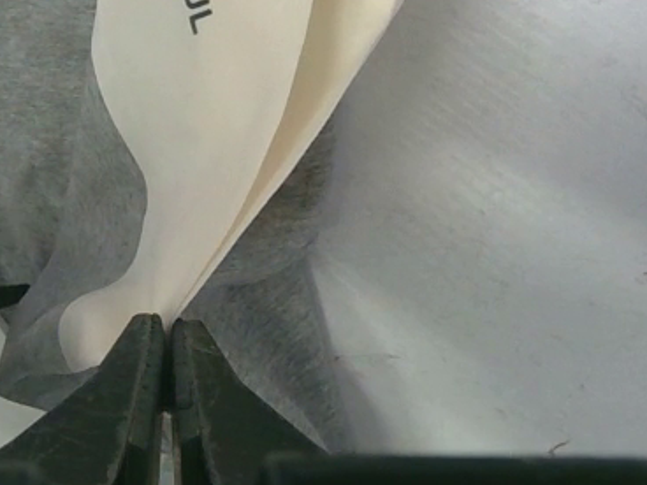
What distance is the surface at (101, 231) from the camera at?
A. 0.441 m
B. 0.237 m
B
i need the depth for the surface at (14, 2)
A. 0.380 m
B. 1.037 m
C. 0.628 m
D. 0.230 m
D
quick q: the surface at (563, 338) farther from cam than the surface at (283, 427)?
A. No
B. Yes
B
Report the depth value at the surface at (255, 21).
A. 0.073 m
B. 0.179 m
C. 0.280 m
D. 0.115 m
B
